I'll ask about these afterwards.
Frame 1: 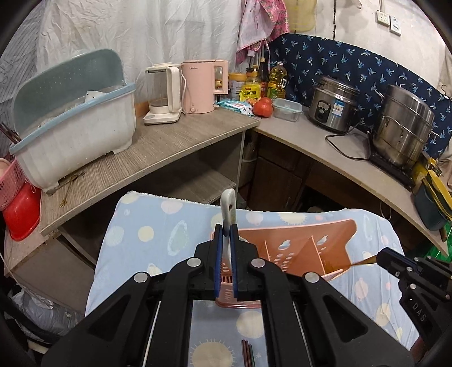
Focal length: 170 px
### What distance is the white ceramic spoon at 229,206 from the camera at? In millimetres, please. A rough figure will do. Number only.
114

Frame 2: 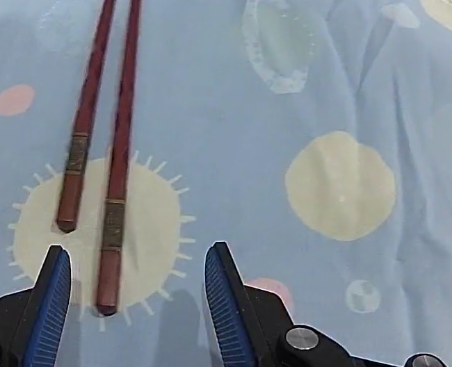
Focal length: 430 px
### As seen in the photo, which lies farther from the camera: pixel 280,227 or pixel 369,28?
pixel 369,28

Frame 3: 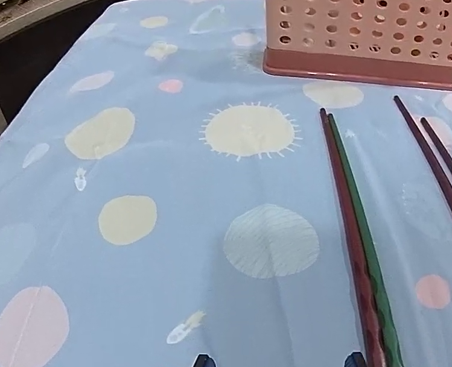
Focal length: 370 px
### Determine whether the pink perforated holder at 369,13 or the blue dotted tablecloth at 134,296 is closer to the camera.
blue dotted tablecloth

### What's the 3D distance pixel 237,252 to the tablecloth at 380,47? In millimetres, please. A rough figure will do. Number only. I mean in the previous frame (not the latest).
137

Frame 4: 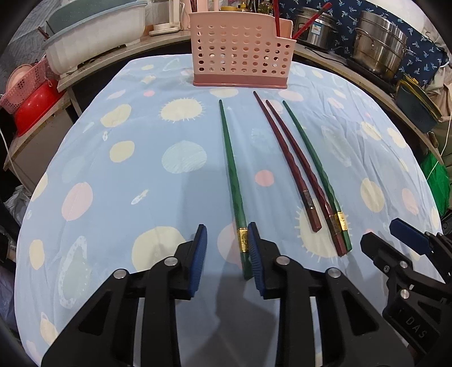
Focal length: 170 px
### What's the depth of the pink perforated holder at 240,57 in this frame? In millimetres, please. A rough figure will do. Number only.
242

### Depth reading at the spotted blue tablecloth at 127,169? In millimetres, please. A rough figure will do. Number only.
165

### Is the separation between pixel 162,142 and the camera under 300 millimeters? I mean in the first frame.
No

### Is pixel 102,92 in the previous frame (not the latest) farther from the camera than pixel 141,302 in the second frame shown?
Yes

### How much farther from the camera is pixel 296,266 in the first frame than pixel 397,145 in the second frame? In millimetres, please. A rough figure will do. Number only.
41

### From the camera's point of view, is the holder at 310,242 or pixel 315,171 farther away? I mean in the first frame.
pixel 315,171

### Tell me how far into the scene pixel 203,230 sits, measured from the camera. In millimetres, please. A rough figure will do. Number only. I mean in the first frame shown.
330

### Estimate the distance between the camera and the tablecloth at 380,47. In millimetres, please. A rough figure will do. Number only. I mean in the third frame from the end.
211

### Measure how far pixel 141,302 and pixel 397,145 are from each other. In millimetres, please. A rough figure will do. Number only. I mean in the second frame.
125

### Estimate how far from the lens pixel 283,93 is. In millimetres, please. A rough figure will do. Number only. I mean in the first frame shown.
895

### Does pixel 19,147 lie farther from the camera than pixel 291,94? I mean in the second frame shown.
No

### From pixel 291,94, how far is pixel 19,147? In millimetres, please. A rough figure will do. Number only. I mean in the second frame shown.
121

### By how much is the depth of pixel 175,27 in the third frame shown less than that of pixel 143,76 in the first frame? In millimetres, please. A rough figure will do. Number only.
158

